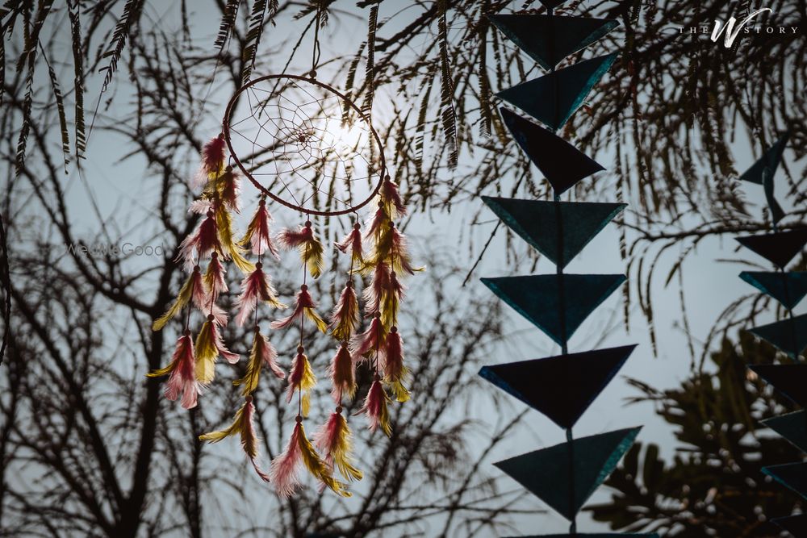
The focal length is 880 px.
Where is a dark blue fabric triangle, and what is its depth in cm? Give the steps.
Position in the image: (560, 381)
Opposite edges: (482, 377), (618, 370)
Size in pixels = sqrt((618 - 482)**2 + (377 - 370)**2) = 136 px
Physical size ~ 12.4 cm
Depth = focal length * physical size / size in pixels = 880 * 12.4 / 136 = 80.2 cm
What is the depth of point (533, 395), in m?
0.81
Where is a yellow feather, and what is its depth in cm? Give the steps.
Position in the image: (319, 465)
Opposite edges: (297, 437), (342, 496)
Size in pixels = sqrt((342 - 297)**2 + (496 - 437)**2) = 74 px
Physical size ~ 8.3 cm
Depth = focal length * physical size / size in pixels = 880 * 8.3 / 74 = 98.7 cm
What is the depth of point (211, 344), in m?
1.03
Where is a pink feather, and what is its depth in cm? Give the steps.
Position in the image: (253, 436)
Opposite edges: (247, 398), (261, 479)
Size in pixels = sqrt((261 - 247)**2 + (479 - 398)**2) = 82 px
Physical size ~ 9.5 cm
Depth = focal length * physical size / size in pixels = 880 * 9.5 / 82 = 102.0 cm
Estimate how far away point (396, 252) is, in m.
1.10
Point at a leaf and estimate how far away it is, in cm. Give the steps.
Position in the image: (59, 109)
Opposite edges: (41, 44), (65, 172)
Size in pixels = sqrt((65 - 41)**2 + (172 - 44)**2) = 130 px
Physical size ~ 13.3 cm
Depth = focal length * physical size / size in pixels = 880 * 13.3 / 130 = 90.0 cm
